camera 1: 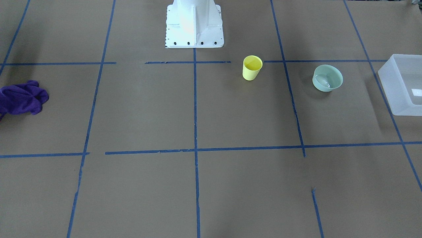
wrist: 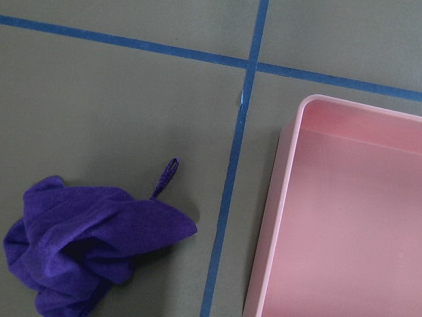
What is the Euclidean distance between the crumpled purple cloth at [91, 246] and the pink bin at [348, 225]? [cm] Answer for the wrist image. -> About 25.9 cm.
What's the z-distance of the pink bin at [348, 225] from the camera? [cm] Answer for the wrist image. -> About 33.3 cm.
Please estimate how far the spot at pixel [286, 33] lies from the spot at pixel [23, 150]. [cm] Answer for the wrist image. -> About 31.4 cm.
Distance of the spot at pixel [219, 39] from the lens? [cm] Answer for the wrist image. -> About 34.2 cm.
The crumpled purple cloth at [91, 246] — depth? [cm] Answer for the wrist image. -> About 28.0 cm.
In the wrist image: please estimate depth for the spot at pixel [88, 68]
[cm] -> About 34.3 cm.
